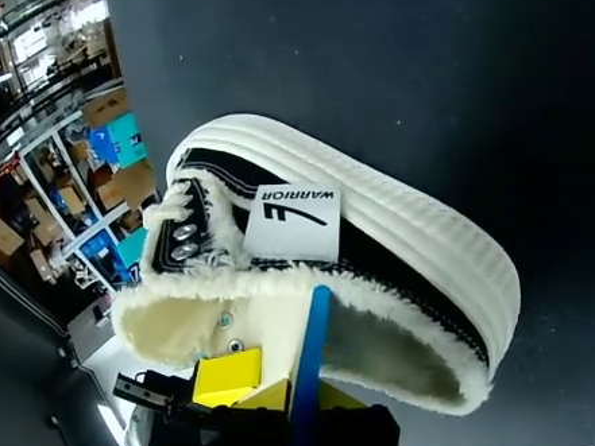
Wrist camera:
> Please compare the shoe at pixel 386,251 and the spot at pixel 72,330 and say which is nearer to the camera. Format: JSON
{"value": "shoe at pixel 386,251"}
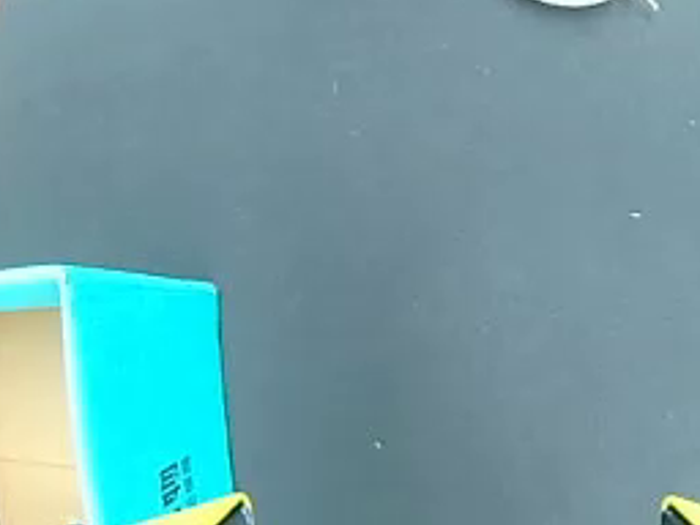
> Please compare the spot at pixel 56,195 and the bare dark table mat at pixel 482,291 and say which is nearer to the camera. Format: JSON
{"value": "bare dark table mat at pixel 482,291"}
